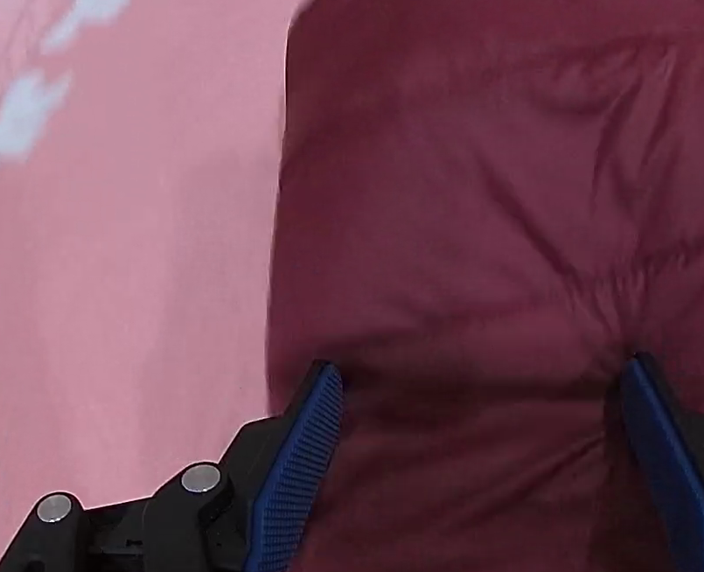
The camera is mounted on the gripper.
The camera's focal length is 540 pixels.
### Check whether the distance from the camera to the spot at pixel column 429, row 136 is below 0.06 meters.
nope

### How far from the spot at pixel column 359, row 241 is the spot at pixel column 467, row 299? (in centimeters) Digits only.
3.1

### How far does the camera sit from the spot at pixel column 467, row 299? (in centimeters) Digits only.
12.0

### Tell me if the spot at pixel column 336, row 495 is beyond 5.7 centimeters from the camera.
yep

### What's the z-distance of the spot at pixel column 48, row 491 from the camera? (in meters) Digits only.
0.188

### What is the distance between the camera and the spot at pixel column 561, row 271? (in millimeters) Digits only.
117

